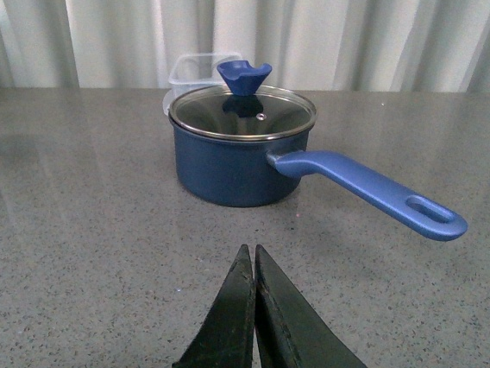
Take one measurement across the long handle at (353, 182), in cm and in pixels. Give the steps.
Real size ≈ 14.8 cm
Edges: (288, 154), (465, 231)
Size in the image = √((465 - 288)² + (231 - 154)²) = 193 px
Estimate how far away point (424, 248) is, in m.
0.326
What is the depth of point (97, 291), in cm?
28.0
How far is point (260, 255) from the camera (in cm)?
9.5
